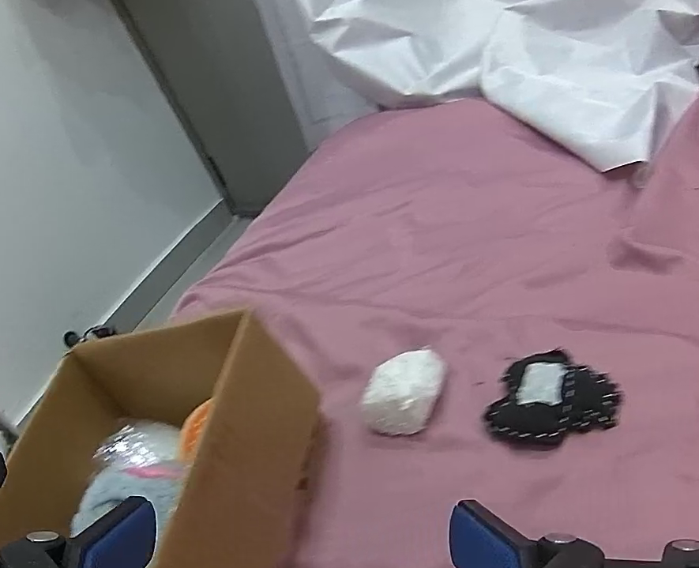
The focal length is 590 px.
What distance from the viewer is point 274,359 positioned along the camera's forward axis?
307 mm

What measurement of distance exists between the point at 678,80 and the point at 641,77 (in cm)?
10.1

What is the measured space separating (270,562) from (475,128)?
1.512ft

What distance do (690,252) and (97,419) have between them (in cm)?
41.1

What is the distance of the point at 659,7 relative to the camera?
567mm

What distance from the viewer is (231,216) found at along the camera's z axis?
1813 millimetres

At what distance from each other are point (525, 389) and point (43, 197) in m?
1.356

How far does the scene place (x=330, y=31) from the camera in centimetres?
69.1

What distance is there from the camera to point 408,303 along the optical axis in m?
0.407

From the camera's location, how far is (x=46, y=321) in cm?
133.2

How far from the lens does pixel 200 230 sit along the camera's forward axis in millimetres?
1715

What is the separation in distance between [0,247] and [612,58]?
1.296 meters

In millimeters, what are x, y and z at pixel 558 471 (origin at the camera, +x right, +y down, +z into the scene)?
(103, 88, 264)

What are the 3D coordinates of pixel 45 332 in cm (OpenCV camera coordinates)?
(-75.6, 10.4, 133.2)

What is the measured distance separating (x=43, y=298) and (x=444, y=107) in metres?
1.127

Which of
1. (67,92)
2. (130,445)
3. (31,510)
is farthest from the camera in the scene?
(67,92)

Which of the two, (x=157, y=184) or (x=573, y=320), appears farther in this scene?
(x=157, y=184)

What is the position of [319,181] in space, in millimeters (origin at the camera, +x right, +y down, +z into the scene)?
(-31, -110, 626)

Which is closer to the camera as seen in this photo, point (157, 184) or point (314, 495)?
point (314, 495)

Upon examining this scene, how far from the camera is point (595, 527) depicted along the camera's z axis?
231 millimetres

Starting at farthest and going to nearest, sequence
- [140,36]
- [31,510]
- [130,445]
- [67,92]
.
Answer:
[140,36] > [67,92] > [130,445] > [31,510]

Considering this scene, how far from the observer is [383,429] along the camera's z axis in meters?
0.325
